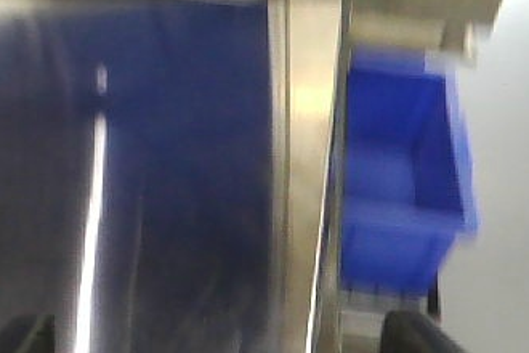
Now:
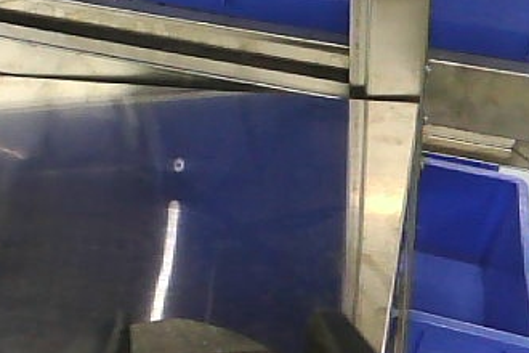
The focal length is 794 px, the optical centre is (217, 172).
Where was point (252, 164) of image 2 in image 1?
[165, 70]
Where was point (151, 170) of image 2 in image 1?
[59, 88]
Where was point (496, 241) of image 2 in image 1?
[422, 133]
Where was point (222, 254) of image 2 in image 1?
[136, 172]
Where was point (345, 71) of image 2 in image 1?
out of view
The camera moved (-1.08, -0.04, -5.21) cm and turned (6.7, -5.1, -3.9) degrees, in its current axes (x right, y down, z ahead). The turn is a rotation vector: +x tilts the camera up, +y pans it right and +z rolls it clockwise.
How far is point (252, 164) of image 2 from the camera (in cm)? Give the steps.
Match in image 1: (165, 70)
Lens distortion: small
With the camera's turn undone = (165, 70) rotated by (-6.7, 5.1, 3.9) degrees = (240, 163)
Disparity in x = 240 − 252 = -12 px
Pixels from centre = 240 − 217 = 23 px
Depth = (focal length × move right − pixels from centre × move ahead) ÷ disparity = (794 × (-1.08) − 23 × (-5.21)) ÷ (-12) = (-857.52 − (-119.83)) ÷ (-12) = -737.69 ÷ (-12) = 61.5 cm
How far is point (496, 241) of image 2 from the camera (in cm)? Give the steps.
Match in image 1: (422, 133)
Lens distortion: small
With the camera's turn undone = (422, 133) rotated by (-6.7, 5.1, 3.9) degrees = (499, 243)
Disparity in x = 499 − 496 = 3 px, too small to triangulate
Depth by eye ≈ 128.3 cm
